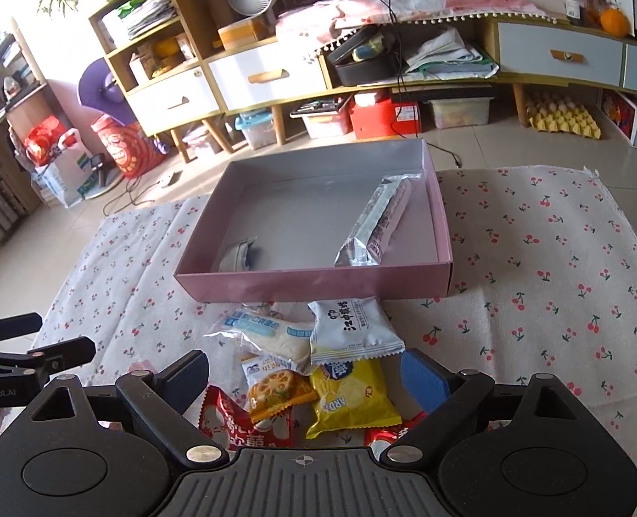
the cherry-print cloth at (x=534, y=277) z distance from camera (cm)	27
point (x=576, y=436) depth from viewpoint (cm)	5
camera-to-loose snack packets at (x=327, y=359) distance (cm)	22
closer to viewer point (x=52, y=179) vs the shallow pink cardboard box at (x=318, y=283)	shallow pink cardboard box at (x=318, y=283)
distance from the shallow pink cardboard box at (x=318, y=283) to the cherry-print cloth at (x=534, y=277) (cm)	20
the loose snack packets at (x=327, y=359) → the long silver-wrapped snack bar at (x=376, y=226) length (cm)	14
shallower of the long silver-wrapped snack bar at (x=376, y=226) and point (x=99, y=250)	long silver-wrapped snack bar at (x=376, y=226)
